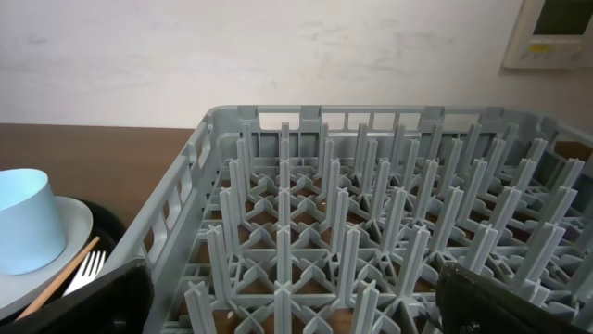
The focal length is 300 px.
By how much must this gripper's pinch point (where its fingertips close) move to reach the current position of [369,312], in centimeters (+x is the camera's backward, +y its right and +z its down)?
(-10.5, 5.1, 6.3)

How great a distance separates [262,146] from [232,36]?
0.760ft

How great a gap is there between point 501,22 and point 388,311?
1.755 ft

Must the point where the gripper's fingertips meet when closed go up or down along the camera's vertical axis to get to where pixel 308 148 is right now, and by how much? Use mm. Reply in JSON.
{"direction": "up", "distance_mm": 62}

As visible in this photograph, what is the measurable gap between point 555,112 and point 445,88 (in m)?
0.231

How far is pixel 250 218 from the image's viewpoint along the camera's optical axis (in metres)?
0.360

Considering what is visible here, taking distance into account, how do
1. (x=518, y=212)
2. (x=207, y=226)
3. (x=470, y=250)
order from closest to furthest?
(x=470, y=250), (x=207, y=226), (x=518, y=212)

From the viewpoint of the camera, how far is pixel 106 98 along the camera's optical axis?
0.622 meters

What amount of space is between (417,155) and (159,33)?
503mm

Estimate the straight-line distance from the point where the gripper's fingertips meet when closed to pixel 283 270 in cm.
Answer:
18.8

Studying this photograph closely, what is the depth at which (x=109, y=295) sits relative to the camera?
0.243ft

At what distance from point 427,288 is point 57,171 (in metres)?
0.564

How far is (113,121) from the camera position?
646mm

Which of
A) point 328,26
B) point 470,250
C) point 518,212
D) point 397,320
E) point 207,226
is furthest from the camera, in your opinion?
point 328,26

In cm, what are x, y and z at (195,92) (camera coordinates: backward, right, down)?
(-60.4, -19.7, -14.8)

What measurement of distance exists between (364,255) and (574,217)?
0.281m

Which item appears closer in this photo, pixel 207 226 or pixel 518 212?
pixel 207 226

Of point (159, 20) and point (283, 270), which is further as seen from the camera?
point (159, 20)

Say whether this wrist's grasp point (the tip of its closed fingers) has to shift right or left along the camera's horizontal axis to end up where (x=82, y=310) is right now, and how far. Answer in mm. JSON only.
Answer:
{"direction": "left", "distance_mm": 46}

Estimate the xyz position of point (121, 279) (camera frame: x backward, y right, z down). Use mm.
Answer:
(-79, -46, 30)

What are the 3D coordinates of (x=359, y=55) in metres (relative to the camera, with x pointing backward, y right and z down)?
(-0.552, 0.122, -0.204)

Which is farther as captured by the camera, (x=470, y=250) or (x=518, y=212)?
(x=518, y=212)

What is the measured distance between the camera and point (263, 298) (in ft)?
0.845

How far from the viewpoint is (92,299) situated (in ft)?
0.224

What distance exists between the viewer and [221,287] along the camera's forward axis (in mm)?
253

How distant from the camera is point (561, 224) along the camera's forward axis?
360 millimetres

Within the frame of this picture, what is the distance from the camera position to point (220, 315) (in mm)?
249
